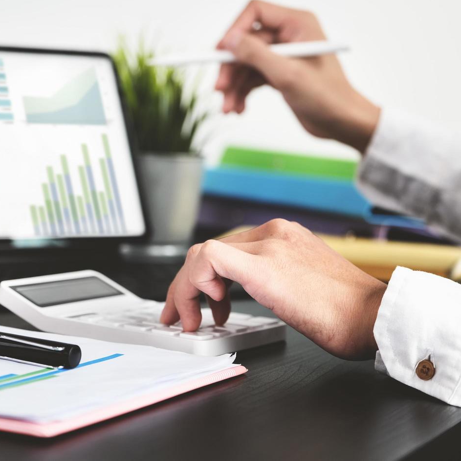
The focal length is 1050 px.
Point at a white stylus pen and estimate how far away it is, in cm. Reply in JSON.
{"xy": [274, 47], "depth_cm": 89.7}
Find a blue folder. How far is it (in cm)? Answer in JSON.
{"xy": [297, 194], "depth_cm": 112.4}
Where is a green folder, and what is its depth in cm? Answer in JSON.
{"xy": [289, 164], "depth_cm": 128.8}
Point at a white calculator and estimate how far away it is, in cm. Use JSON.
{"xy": [124, 315], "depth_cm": 62.7}
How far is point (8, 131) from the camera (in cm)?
80.1
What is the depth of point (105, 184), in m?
0.829
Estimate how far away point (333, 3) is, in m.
1.511
